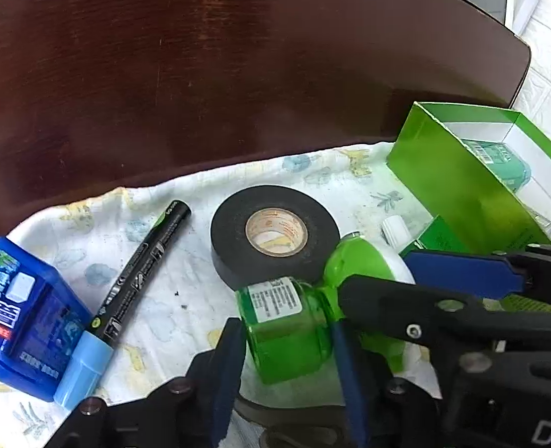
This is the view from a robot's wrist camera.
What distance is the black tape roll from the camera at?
roughly 177 millimeters
